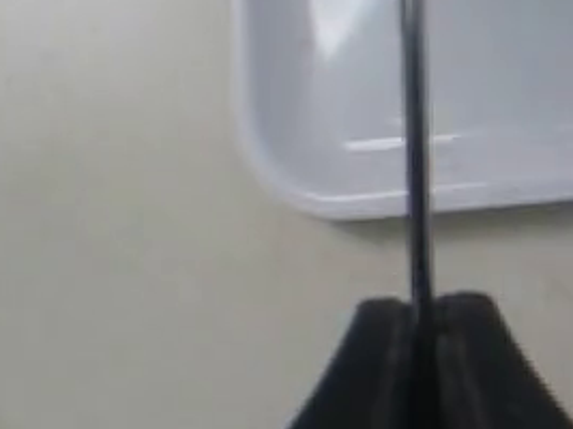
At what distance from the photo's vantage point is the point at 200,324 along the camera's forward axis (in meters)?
0.296

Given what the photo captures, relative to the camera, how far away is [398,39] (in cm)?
27.1

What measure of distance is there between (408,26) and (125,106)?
91 mm

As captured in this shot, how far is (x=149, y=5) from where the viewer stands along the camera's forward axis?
0.310 metres

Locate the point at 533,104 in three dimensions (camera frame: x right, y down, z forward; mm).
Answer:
(60, -27, 252)

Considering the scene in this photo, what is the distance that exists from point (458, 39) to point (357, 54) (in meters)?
0.028

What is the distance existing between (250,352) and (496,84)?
3.80 inches

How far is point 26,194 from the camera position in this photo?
326mm

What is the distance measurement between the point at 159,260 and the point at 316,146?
0.189ft

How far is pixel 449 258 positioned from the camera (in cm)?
26.3

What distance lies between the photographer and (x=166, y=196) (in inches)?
11.93

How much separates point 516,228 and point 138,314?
11.1cm

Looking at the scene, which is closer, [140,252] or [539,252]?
[539,252]

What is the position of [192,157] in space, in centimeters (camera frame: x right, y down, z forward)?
(-2.6, -1.6, 30.0)

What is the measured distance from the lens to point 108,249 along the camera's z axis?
311 mm

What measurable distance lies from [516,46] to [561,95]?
1.7cm

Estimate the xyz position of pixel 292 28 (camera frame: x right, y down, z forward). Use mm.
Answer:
(1, -50, 284)

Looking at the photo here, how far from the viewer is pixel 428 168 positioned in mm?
262

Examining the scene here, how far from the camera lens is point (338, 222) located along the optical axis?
278 mm
